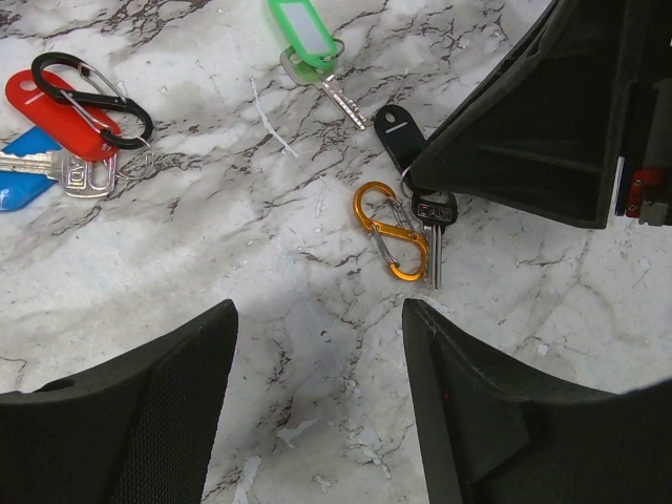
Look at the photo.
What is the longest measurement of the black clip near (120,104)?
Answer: That's around 53 mm.
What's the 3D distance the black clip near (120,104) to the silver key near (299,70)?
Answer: approx 81 mm
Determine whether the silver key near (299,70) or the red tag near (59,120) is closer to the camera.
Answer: Going with the red tag.
